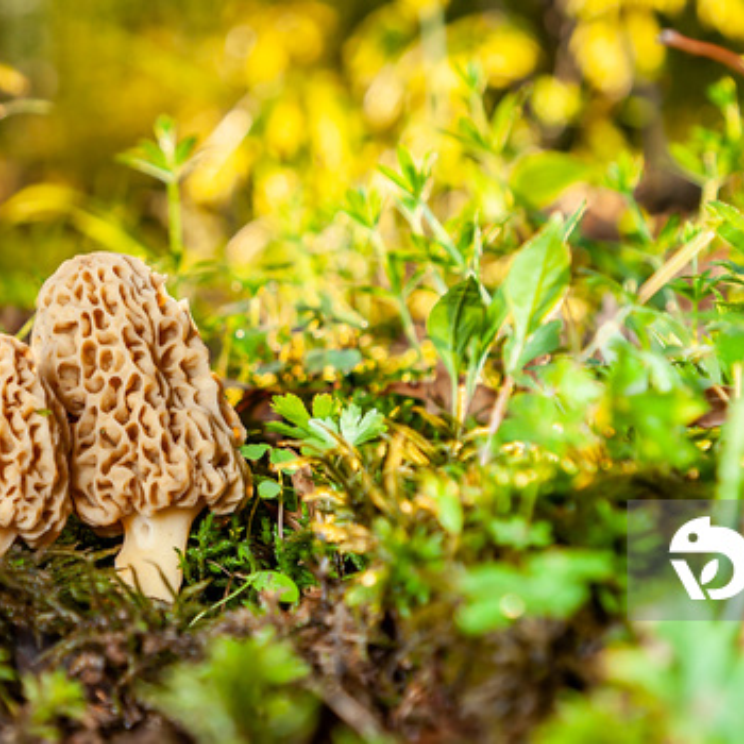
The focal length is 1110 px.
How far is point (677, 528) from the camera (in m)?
0.21
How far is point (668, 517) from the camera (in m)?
0.21
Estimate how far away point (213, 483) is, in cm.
25.5
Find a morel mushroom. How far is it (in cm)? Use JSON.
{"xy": [139, 411], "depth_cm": 25.5}
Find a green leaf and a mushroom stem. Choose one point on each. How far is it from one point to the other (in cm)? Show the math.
Green leaf: at (530, 589), depth ≈ 17.4 cm
Mushroom stem: at (156, 551), depth ≈ 26.3 cm
Offset across the image ≈ 7.0 cm
Depth offset = 26.3 - 17.4 = 8.9 cm
Total distance = √(offset across the image² + depth offset²) = √(7.0² + 8.9²) = 11.3 cm
